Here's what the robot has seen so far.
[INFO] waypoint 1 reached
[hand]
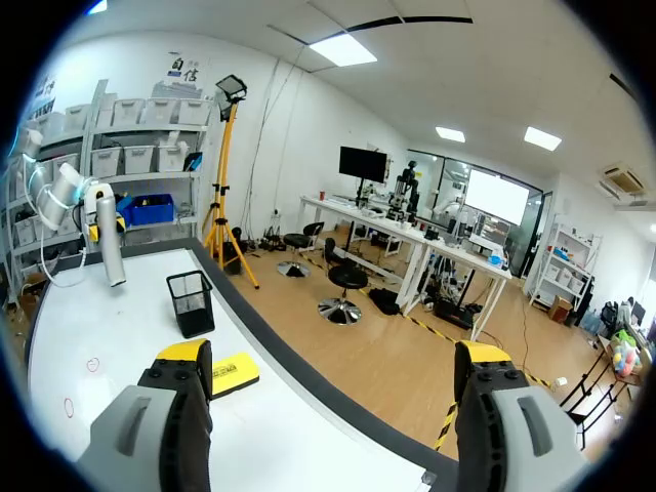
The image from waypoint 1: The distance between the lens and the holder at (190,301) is 0.3m.
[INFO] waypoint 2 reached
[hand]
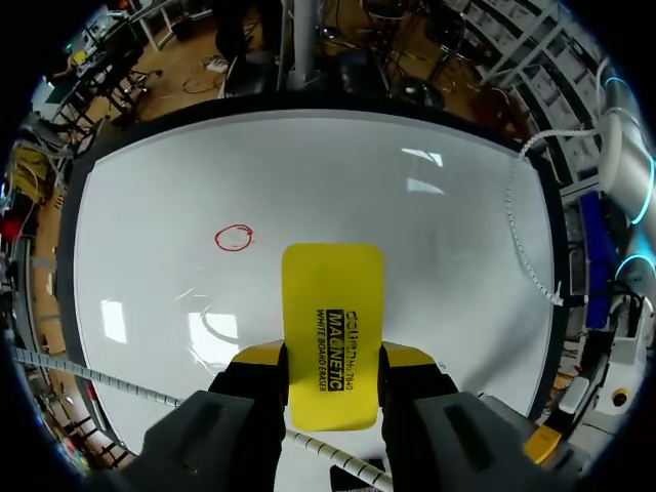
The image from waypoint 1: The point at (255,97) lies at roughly 2.1m from the camera.
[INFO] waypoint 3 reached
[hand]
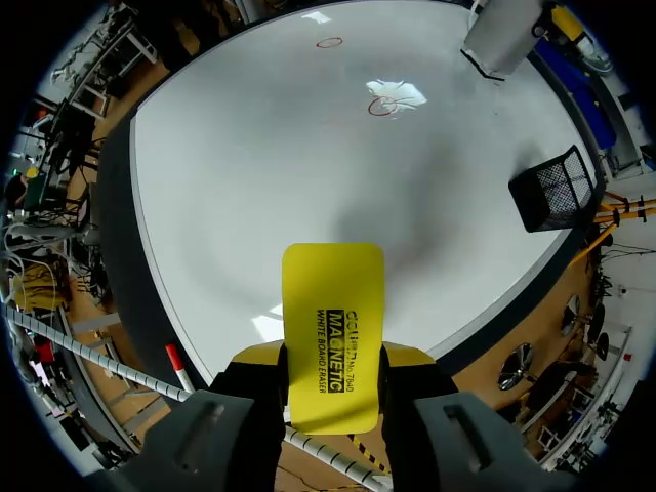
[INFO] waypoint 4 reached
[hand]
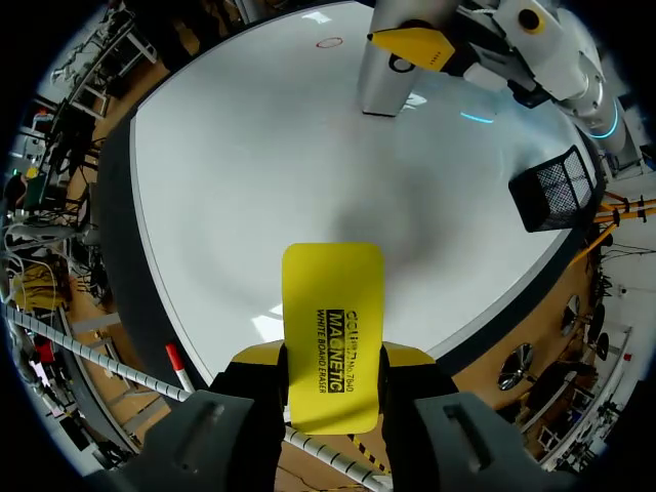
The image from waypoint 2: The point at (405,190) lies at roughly 0.2m from the camera.
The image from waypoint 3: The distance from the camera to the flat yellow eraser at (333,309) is 0.1m.
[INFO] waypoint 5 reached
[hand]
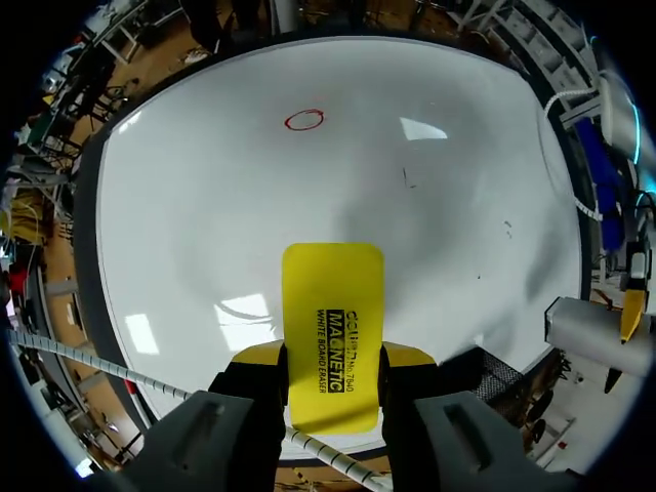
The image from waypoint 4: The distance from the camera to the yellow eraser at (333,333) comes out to 0.1m.
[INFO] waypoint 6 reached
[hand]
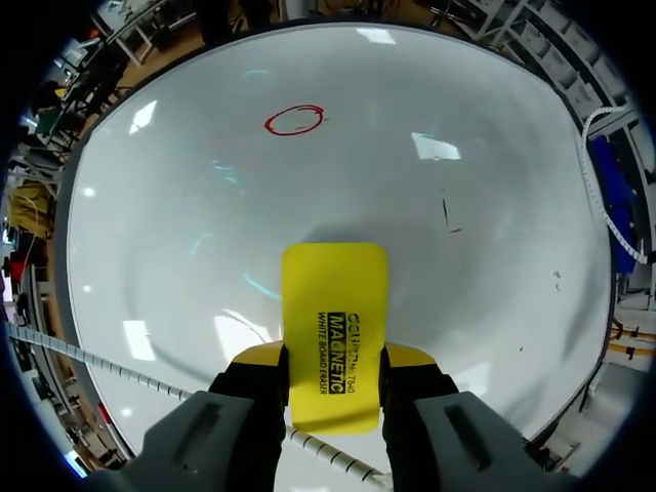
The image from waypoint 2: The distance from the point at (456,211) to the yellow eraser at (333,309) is 0.2m.
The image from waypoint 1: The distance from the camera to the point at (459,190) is 4.8m.
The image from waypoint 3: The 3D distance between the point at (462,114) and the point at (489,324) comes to 0.3m.
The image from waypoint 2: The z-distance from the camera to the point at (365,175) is 0.2m.
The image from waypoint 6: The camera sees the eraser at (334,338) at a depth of 0.1m.
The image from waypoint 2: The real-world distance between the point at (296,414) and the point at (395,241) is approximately 0.2m.
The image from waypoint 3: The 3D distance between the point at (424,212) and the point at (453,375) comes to 0.2m.
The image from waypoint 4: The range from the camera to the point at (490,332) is 0.2m.
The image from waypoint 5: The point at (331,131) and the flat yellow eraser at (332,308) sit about 0.2m from each other.
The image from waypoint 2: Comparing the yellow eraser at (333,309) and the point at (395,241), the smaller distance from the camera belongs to the yellow eraser at (333,309).
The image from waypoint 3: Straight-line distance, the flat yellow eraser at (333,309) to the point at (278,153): 0.2m.
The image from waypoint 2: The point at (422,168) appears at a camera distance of 0.2m.
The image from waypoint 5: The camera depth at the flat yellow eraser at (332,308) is 0.1m.
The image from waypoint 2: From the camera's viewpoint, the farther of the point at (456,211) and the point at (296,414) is the point at (456,211).
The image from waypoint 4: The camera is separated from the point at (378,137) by 0.2m.
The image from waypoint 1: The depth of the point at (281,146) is 2.7m.
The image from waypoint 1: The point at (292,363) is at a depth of 0.3m.
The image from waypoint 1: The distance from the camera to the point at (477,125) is 2.7m.
